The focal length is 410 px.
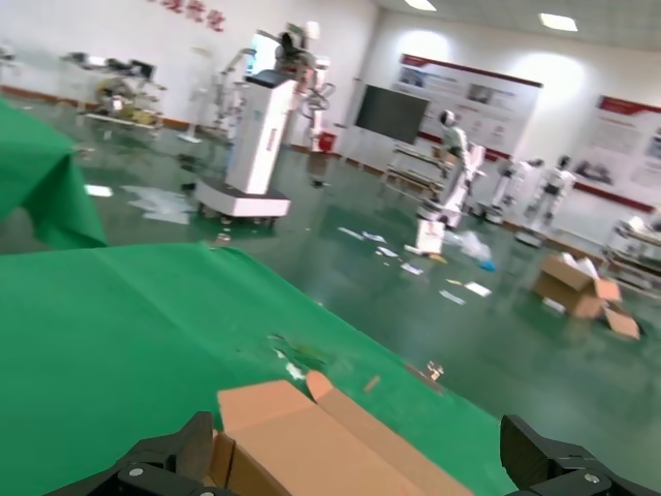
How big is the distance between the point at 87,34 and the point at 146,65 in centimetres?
69.3

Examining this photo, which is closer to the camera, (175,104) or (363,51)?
(175,104)

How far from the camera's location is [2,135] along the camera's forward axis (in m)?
1.075

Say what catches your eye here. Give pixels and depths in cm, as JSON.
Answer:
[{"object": "box lid", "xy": [311, 445], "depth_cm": 42.8}]

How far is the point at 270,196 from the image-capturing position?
10.356 ft

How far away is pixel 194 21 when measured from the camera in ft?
17.972

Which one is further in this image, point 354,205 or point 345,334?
point 354,205

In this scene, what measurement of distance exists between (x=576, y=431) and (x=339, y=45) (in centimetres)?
678.3

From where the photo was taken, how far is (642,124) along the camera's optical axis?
17.448ft

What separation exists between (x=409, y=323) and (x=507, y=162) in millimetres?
4603

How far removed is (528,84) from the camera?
19.930 ft

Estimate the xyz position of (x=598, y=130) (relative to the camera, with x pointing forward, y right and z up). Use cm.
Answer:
(558.4, 370.8, 167.5)

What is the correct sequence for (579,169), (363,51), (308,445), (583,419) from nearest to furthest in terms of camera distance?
(308,445), (583,419), (579,169), (363,51)

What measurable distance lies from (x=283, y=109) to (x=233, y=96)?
3487 millimetres

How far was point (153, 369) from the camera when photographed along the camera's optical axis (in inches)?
19.24

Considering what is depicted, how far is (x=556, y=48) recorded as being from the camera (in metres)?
5.924

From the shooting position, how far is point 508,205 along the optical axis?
618.3 cm

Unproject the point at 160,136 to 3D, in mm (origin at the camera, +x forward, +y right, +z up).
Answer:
(5248, -2243, 1484)
